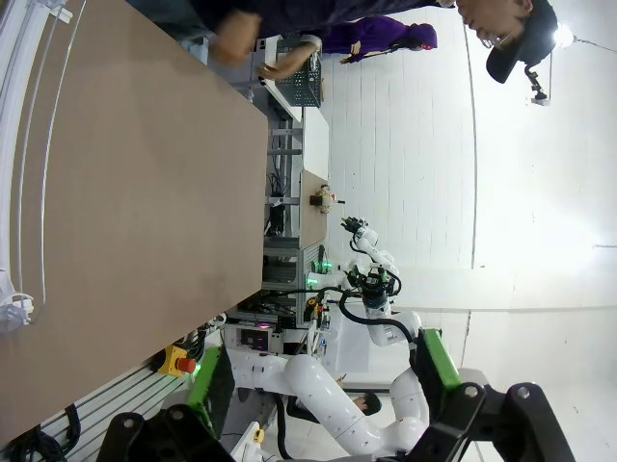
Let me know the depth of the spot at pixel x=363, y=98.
432.6 cm
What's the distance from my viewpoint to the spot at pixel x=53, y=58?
29.4 cm
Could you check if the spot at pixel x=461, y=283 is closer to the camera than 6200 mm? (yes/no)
Yes
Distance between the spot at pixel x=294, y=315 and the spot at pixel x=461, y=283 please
248.3 cm
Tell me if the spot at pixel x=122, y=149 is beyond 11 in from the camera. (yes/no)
Yes
